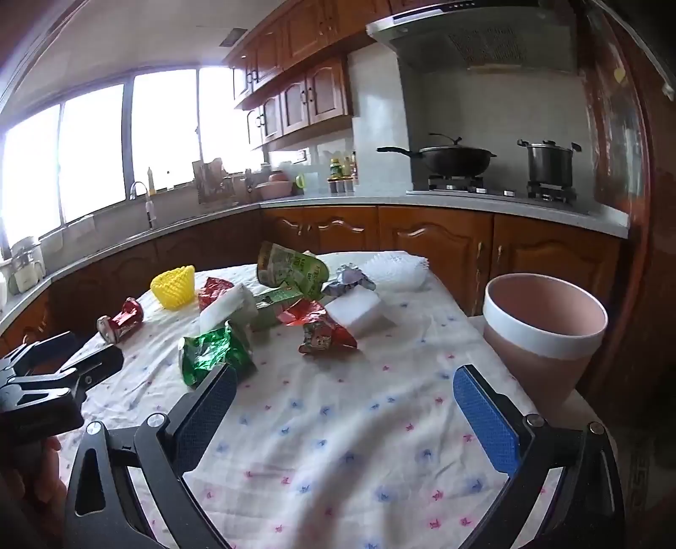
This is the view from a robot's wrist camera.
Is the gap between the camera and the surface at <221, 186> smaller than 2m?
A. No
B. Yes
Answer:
B.
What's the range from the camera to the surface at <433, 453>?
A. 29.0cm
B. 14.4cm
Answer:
B.
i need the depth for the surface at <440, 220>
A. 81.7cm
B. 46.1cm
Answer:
A.
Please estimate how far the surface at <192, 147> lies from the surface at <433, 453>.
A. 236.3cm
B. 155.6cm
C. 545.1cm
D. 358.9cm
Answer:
A.
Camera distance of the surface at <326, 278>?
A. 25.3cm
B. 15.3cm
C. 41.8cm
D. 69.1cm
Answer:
C.
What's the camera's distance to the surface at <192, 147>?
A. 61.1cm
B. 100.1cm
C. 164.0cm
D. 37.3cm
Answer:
C.
